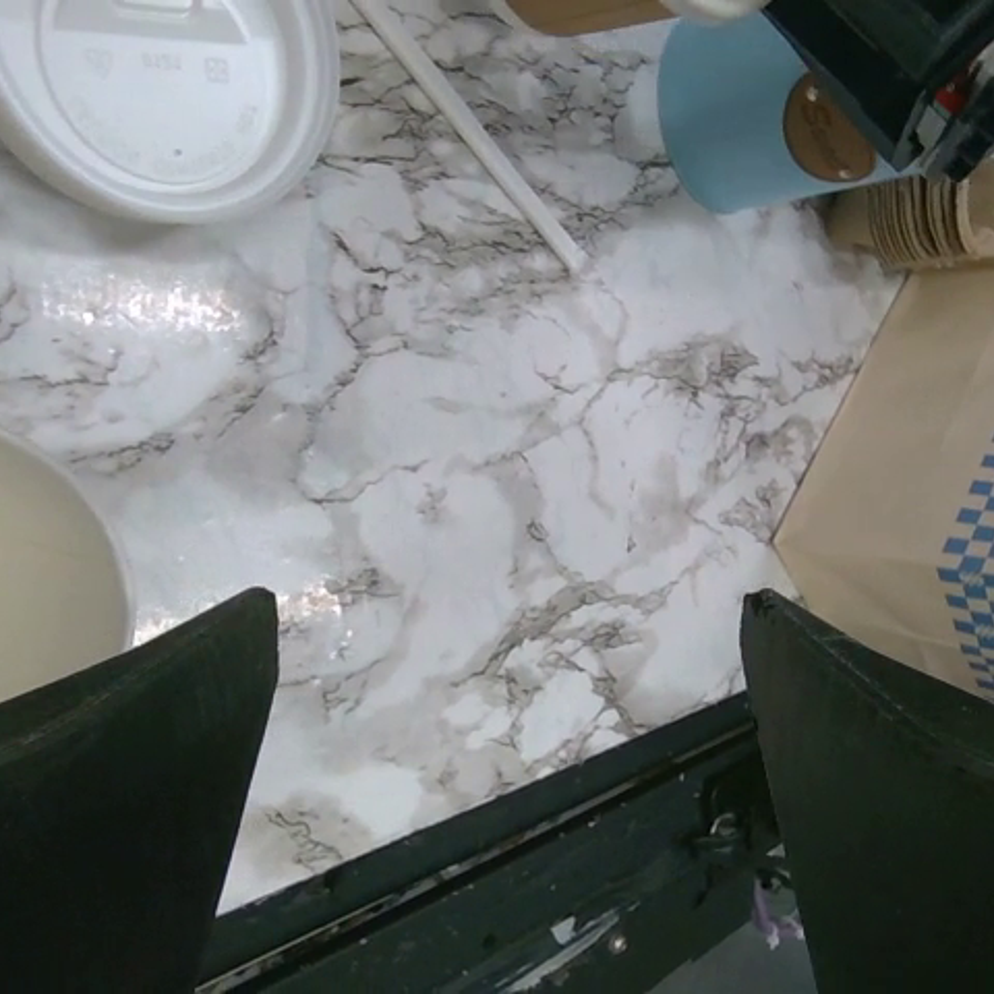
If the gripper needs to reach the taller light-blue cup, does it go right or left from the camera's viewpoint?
right

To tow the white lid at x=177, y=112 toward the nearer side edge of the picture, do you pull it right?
no

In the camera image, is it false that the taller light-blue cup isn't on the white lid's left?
no

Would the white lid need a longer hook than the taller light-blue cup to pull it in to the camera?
no

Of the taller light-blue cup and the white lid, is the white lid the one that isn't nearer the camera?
no

